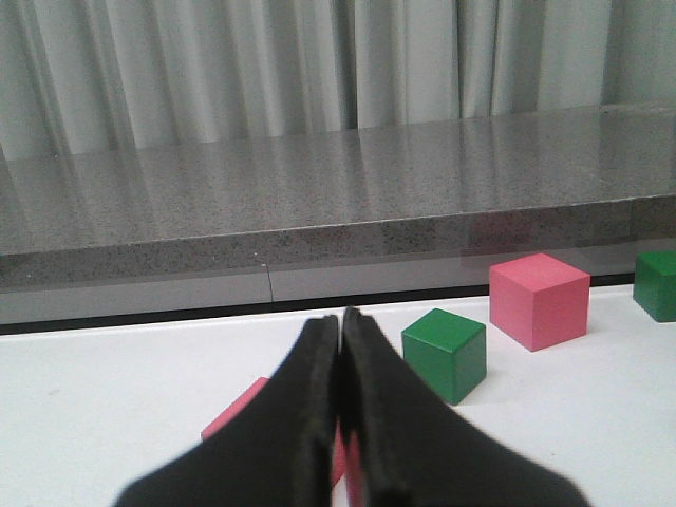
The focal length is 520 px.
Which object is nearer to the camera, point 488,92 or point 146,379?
point 146,379

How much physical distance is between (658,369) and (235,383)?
13.78 inches

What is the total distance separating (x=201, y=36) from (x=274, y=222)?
662 millimetres

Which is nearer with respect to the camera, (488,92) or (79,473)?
(79,473)

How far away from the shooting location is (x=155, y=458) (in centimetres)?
38.2

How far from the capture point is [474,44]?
3.484ft

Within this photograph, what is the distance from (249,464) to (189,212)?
588 millimetres

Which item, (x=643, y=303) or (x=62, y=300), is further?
(x=62, y=300)

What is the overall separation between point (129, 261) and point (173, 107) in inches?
26.53

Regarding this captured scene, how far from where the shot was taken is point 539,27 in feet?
3.62

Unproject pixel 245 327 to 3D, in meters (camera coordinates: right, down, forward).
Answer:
(-0.098, 0.103, 0.546)

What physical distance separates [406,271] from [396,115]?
659 mm

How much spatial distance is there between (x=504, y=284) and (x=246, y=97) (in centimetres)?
82.4

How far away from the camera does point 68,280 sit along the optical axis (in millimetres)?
560

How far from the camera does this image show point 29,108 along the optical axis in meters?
1.11

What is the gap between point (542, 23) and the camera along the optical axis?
1107 mm

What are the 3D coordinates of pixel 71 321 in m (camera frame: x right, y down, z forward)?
(-0.300, 0.103, 0.587)

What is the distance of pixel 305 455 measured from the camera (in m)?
0.07

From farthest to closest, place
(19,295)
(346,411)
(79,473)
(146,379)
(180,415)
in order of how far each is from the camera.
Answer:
(19,295) → (146,379) → (180,415) → (79,473) → (346,411)

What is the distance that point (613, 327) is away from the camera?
1.564 feet

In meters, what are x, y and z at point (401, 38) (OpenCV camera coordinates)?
(0.130, -0.394, 1.071)

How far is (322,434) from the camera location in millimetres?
76

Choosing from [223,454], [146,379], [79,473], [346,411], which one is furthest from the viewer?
[146,379]
